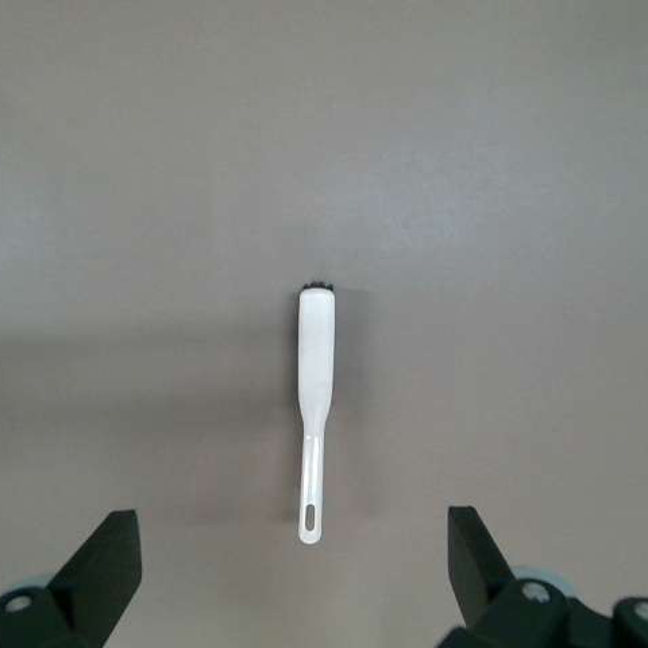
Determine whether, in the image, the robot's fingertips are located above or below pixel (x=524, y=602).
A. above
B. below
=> A
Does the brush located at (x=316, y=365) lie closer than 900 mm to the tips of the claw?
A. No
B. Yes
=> B
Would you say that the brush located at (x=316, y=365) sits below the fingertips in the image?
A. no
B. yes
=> A
